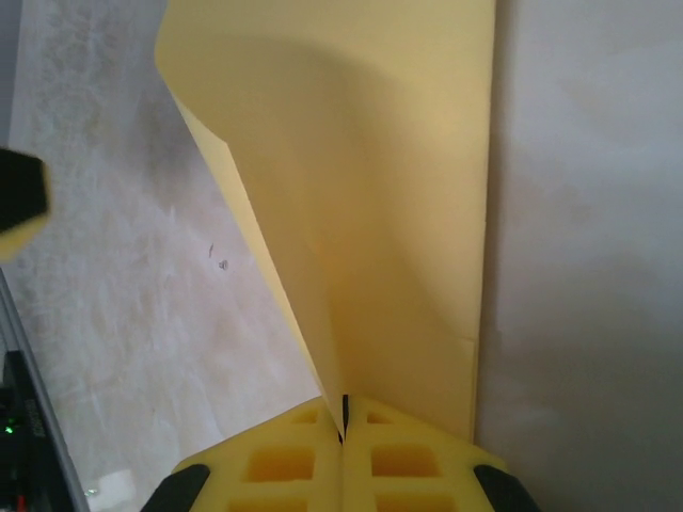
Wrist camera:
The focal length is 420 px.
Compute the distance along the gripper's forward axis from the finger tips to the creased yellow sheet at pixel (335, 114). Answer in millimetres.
24
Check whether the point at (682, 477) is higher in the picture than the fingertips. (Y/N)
N
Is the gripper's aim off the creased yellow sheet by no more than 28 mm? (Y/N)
N
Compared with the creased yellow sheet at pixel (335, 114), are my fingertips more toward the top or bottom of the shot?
bottom
